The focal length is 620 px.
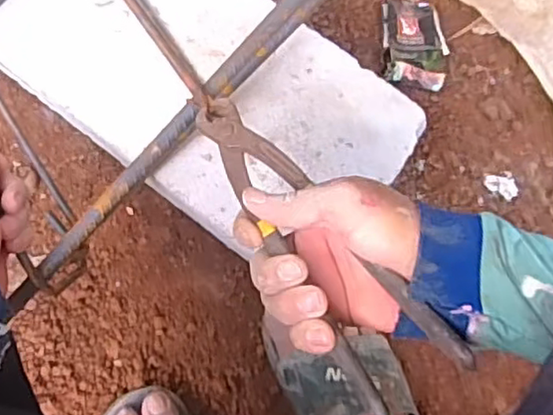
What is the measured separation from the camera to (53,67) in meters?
0.530

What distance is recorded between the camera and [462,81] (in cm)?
76.7

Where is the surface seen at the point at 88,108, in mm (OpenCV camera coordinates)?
(-171, -89, 539)

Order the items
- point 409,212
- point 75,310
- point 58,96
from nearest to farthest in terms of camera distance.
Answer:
point 409,212 < point 58,96 < point 75,310

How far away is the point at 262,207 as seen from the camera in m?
0.391

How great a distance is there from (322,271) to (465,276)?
81mm

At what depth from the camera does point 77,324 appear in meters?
0.607

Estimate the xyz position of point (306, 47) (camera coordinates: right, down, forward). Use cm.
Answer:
(2.6, -14.7, 57.0)

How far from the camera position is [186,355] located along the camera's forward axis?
63.2 centimetres

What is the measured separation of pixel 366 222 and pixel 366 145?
22.9cm

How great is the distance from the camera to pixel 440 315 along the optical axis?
36.9 centimetres

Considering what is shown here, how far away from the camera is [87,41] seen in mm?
534

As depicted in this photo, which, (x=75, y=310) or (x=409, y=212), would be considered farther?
(x=75, y=310)

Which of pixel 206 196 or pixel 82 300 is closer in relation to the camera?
pixel 206 196

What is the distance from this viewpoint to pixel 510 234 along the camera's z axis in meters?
0.369

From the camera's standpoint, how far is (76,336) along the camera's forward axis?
1.986 feet

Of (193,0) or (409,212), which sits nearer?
(409,212)

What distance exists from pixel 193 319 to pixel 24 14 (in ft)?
1.114

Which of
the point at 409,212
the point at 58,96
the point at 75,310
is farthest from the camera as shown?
the point at 75,310

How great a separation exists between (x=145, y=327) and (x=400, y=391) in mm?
238

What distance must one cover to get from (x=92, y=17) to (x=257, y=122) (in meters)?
0.179

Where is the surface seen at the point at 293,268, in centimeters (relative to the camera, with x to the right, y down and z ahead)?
(0.7, 3.4, 37.8)

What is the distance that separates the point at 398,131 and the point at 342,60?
0.081m
